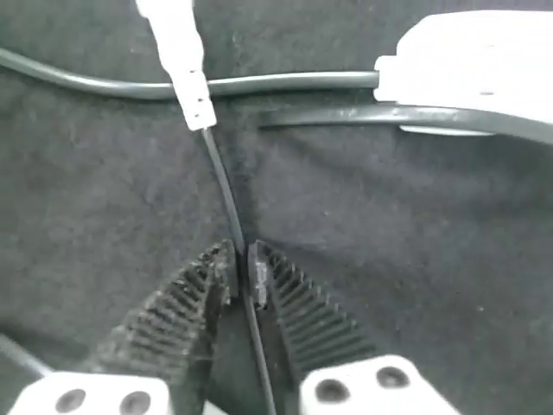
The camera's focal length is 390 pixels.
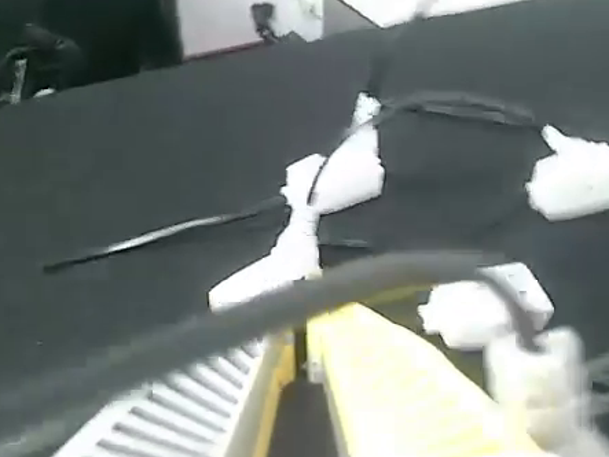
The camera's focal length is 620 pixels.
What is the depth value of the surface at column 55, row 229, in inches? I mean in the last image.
~13.9 inches
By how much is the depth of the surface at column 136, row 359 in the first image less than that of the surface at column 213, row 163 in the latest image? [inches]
12.1 inches
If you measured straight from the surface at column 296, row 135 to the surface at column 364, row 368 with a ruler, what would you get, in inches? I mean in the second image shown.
~12.6 inches
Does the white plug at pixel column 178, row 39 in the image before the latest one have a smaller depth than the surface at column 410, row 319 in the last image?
yes
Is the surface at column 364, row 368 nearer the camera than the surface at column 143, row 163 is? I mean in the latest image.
yes
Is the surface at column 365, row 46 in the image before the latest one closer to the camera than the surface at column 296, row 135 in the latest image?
yes
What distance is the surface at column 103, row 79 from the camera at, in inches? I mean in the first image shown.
~4.6 inches
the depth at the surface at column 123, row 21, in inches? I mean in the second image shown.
~50.5 inches
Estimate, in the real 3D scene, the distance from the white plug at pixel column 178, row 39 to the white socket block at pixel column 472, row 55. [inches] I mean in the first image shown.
~3.3 inches
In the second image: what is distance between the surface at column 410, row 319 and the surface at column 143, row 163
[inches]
~7.7 inches
